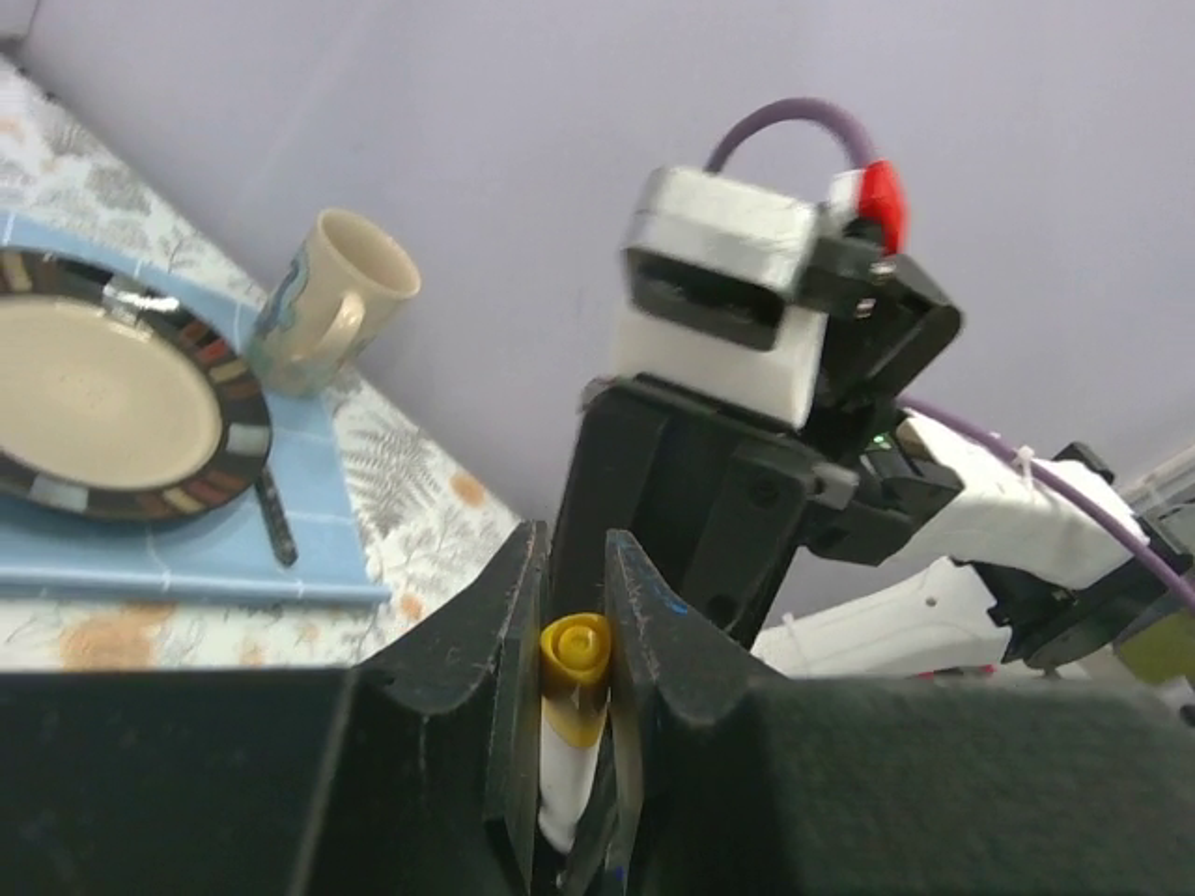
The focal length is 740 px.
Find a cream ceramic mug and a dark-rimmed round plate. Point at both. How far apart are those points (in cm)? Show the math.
Cream ceramic mug: at (350, 279), depth ≈ 53.4 cm
Dark-rimmed round plate: at (135, 419), depth ≈ 47.2 cm
Difference across the image ≈ 16.0 cm
Depth difference = 53.4 - 47.2 = 6.2 cm
Distance = √(difference across the image² + depth difference²) = √(16.0² + 6.2²) = 17.2 cm
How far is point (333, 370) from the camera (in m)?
0.604
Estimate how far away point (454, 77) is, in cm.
62.3
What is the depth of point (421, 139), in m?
0.648
